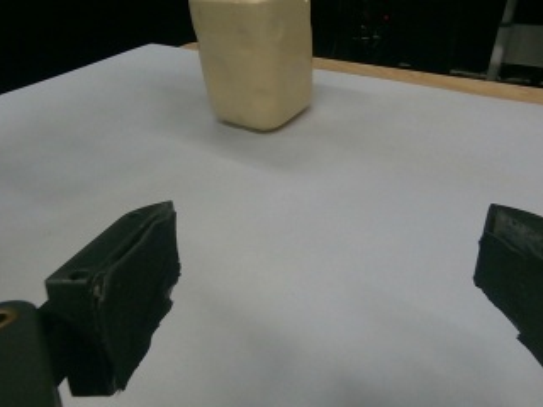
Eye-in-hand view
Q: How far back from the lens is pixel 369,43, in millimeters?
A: 1731 mm.
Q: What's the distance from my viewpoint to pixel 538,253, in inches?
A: 2.8 in.
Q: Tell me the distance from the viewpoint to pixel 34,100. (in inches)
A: 18.4 in.
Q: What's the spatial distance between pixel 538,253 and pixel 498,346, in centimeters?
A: 11.3 cm.
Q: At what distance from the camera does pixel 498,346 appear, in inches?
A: 6.2 in.
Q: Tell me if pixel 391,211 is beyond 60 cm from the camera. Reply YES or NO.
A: NO.
